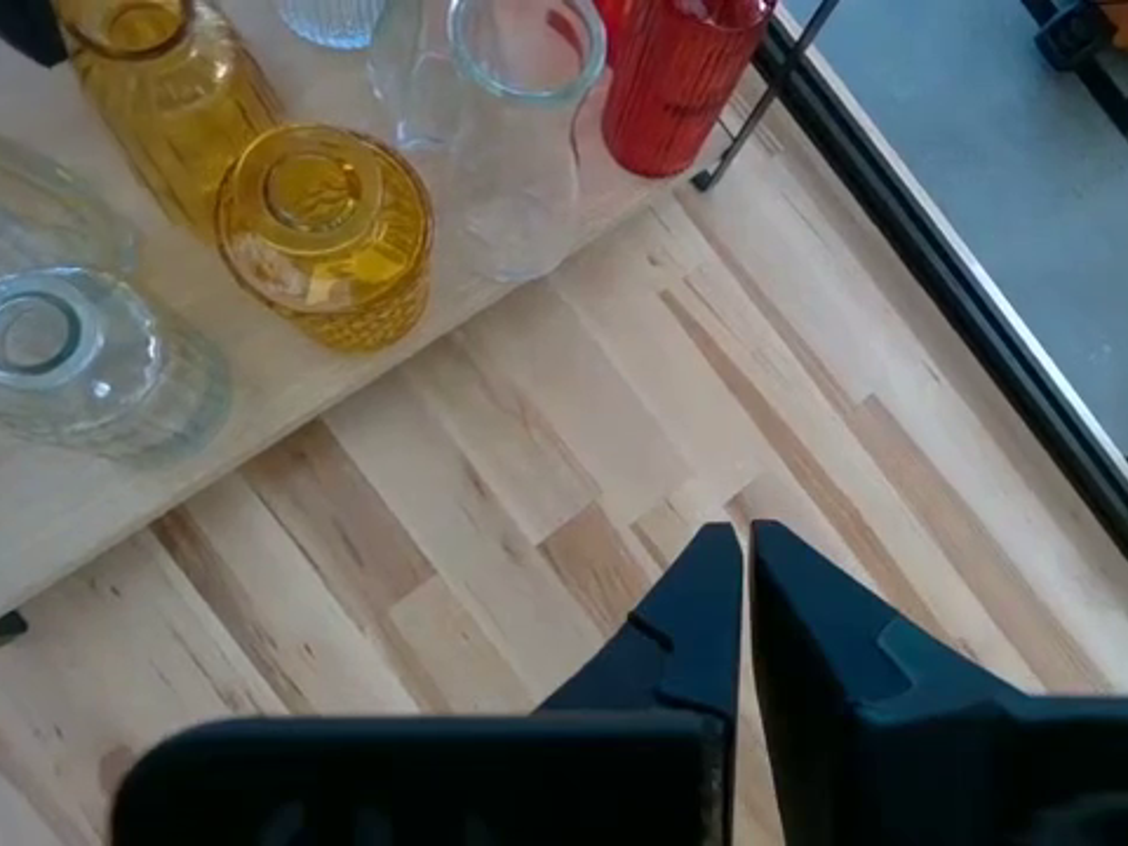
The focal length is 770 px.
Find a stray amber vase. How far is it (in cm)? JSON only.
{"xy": [168, 69], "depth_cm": 24.4}
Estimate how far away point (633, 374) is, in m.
0.414
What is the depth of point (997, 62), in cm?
162.2
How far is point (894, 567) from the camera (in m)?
0.431
